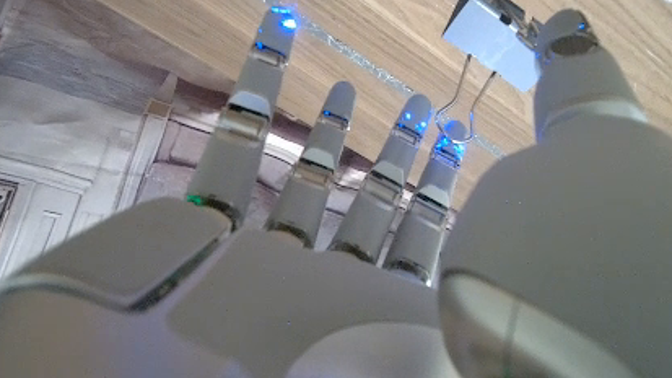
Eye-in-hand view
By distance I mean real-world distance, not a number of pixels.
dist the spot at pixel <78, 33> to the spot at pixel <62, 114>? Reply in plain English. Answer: About 102mm, straight-line.
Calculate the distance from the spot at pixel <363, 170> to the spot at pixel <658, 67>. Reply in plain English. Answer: Roughly 456mm.
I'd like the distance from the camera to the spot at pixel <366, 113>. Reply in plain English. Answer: I'd estimate 445mm.
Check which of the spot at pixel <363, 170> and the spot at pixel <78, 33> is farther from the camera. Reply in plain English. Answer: It's the spot at pixel <363, 170>.
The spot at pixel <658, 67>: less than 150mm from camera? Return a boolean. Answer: False
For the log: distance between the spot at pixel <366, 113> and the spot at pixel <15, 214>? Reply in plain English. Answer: ~403mm
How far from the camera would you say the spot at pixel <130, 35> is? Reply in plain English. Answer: Around 503mm.
